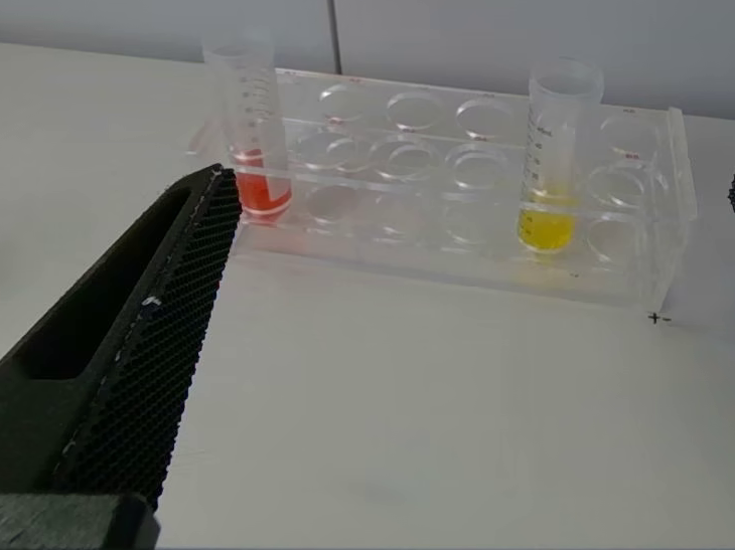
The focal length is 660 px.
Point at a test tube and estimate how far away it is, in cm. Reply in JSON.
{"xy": [566, 83], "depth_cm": 28.3}
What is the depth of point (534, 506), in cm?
26.8
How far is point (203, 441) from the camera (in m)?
0.285
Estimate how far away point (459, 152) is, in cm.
33.0
